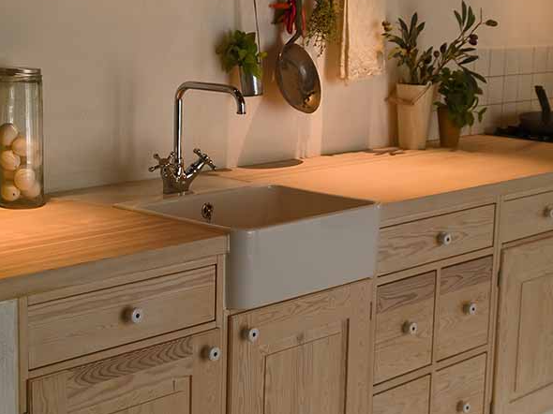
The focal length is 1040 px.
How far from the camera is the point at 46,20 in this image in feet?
8.11

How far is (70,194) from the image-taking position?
256 cm

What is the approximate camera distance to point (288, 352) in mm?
2304

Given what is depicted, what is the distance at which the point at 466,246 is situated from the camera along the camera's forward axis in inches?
111

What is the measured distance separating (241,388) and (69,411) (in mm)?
438

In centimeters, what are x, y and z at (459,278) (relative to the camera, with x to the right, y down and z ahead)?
(50, 20, 282)

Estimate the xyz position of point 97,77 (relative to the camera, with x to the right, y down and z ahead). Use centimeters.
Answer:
(-45, -33, 261)

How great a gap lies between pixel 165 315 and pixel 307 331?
17.1 inches

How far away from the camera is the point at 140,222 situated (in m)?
2.23

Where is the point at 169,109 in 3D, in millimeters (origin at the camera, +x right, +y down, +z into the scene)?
(-289, -264, 2793)

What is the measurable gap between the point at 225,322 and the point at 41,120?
2.14ft

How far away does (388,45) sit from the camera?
3.44 metres

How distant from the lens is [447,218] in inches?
107

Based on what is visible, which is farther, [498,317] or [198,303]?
[498,317]

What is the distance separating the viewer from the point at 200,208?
8.53 ft

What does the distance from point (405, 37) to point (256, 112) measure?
66cm

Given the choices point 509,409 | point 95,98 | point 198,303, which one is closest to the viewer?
point 198,303

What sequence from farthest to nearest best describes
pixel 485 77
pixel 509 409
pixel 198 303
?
pixel 485 77
pixel 509 409
pixel 198 303

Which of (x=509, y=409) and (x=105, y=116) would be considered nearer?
(x=105, y=116)

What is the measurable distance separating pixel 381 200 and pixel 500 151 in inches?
42.0

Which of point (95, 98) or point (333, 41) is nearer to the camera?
point (95, 98)

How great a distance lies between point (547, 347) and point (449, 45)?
112 centimetres

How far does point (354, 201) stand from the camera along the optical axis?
251cm
